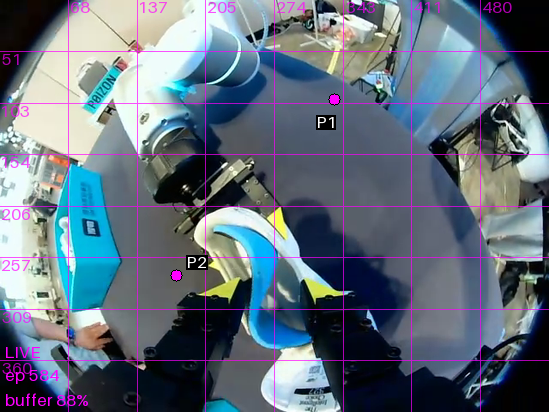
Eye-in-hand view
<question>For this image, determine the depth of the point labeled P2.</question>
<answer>About 11.1 inches.</answer>
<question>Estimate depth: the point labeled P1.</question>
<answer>About 10.7 inches.</answer>
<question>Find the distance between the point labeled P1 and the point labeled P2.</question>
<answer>About 17.1 inches.</answer>
